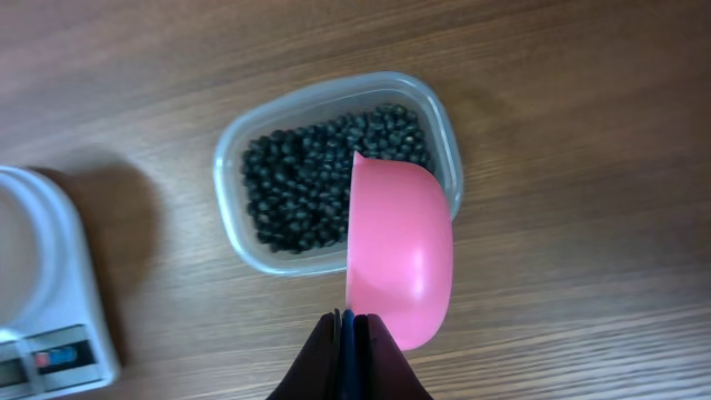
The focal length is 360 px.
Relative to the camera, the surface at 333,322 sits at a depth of 0.08 meters.
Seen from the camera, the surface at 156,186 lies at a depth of 0.33 meters.
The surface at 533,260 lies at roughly 0.29 meters from the camera.
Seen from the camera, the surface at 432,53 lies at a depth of 0.30 meters.
